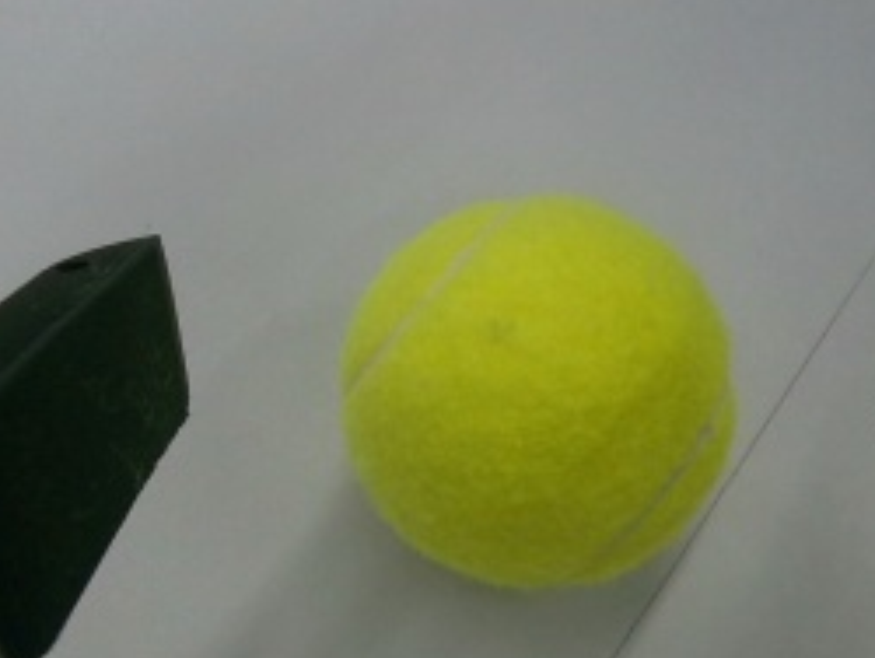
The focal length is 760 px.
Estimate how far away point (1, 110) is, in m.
0.184
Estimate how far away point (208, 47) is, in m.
0.200
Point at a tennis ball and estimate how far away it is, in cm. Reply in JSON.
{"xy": [540, 393], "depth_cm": 10.0}
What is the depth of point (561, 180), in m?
0.192
